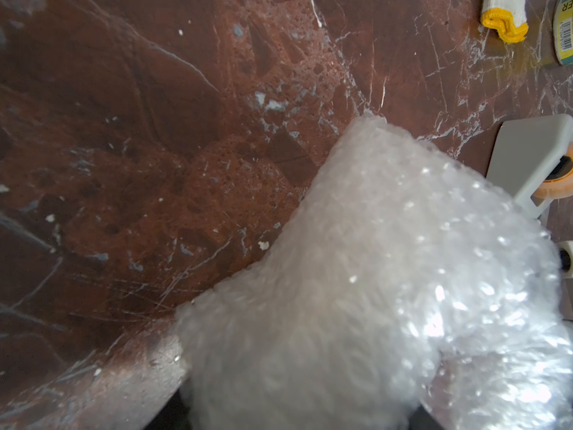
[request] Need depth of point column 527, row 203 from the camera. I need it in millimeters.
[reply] 219 mm
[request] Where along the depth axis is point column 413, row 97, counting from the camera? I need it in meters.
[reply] 0.182 m
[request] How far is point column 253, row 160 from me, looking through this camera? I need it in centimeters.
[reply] 12.7 cm
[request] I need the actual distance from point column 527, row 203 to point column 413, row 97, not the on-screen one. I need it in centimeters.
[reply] 15.3 cm
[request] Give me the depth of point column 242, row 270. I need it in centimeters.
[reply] 12.8 cm
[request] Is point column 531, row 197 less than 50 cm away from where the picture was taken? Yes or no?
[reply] yes
